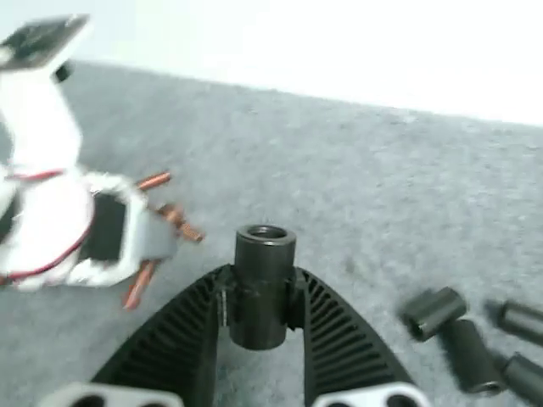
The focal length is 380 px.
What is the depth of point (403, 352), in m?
0.21
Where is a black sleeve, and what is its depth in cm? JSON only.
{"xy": [264, 255], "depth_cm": 11.1}
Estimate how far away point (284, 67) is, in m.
0.45
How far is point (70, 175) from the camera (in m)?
0.17
